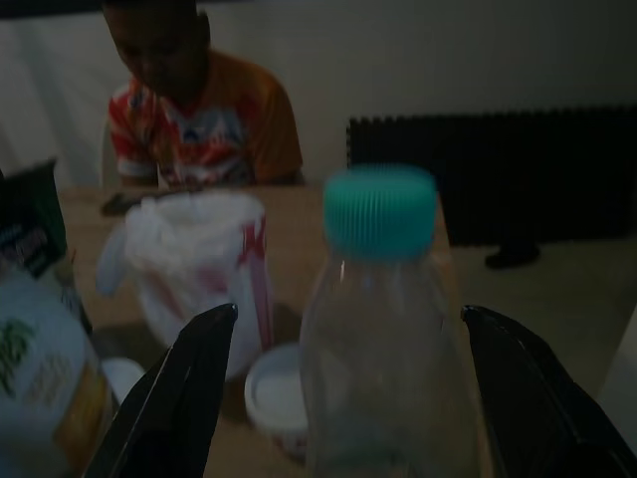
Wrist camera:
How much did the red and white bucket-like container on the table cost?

Can't tell from the photo

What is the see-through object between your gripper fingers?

A clear bottle

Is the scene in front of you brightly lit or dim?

Dim

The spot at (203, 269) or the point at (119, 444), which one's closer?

the point at (119, 444)

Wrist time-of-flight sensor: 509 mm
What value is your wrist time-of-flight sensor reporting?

My wrist time-of-flight sensor reads 509 mm.

